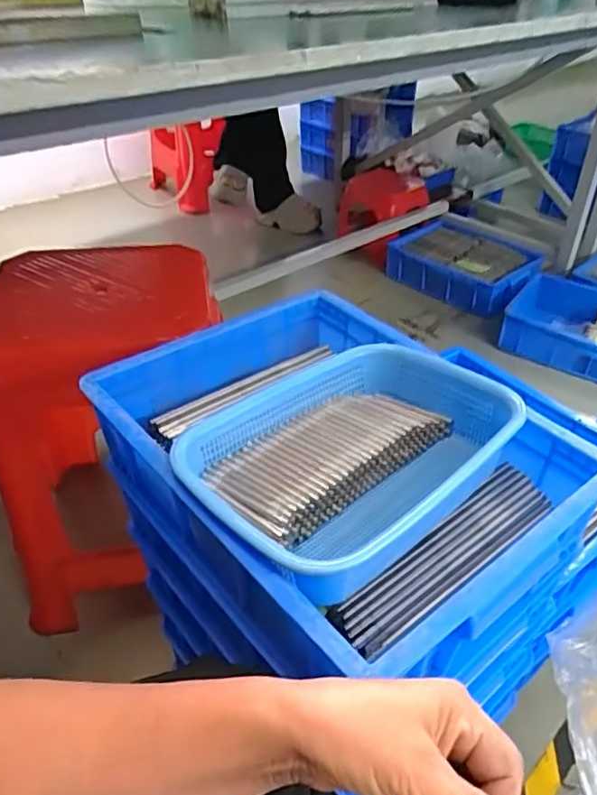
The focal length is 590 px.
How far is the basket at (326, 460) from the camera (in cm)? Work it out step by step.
Endpoints: (246, 544), (455, 365)
Real size ≈ 24.8 cm
Apparent size = √((455 − 246)² + (544 − 365)²) = 275 px
Depth = focal length × real size ÷ apparent size = 590 × 24.8 ÷ 275 = 53.2 cm
